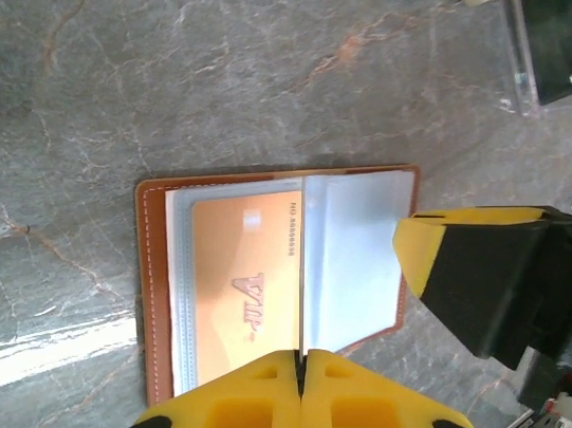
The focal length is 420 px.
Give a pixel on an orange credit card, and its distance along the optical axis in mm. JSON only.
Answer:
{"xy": [242, 292], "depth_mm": 180}

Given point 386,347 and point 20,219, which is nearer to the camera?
point 20,219

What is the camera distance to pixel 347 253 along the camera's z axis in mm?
213

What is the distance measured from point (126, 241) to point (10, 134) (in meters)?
0.051

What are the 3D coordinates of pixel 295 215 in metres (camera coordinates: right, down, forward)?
(0.004, 0.000, 0.187)

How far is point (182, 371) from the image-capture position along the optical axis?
17.3 cm

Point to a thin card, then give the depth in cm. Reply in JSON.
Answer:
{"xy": [300, 271], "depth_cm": 19.7}

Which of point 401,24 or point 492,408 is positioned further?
point 492,408

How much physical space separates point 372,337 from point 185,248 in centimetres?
14.2

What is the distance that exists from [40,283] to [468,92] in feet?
0.814

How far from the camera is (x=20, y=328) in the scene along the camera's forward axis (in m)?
0.142

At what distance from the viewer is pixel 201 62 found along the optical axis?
15.6 centimetres

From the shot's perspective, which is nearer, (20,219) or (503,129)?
(20,219)

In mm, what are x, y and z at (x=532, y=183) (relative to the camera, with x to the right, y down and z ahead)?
(202, -25, 334)

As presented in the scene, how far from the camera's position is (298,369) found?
80 mm

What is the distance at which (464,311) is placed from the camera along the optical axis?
0.560 ft

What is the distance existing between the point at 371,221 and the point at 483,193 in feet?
0.409

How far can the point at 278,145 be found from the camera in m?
0.184

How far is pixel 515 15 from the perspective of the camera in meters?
0.256
